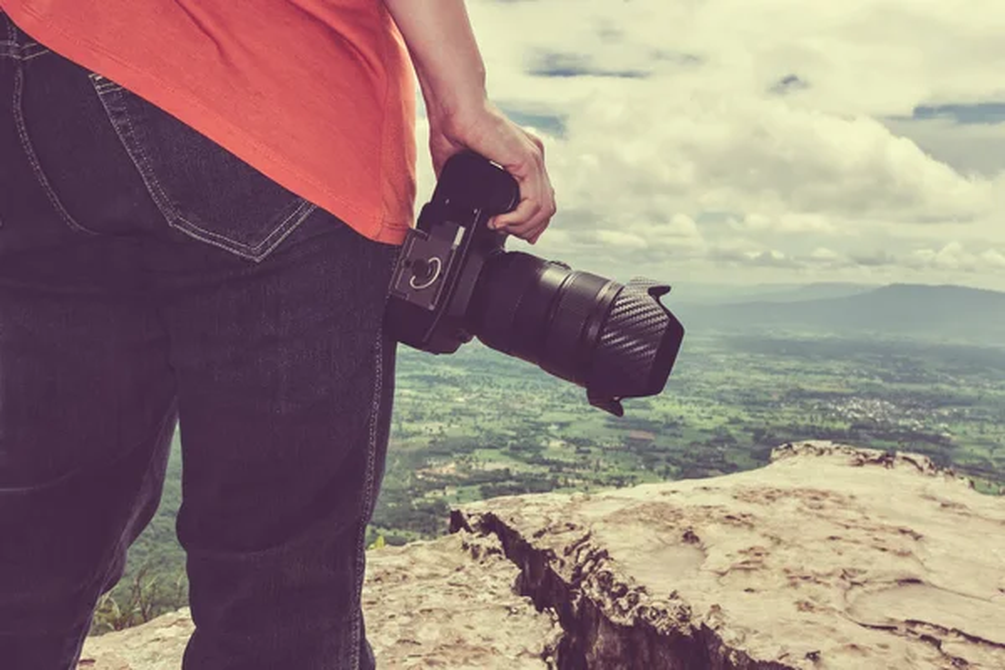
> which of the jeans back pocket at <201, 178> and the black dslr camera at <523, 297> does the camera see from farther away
black dslr camera
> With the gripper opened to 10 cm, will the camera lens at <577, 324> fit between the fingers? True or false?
true
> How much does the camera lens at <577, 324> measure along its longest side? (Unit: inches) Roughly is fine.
6
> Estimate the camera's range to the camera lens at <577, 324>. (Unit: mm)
901
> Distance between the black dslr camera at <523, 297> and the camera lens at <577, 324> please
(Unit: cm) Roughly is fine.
4
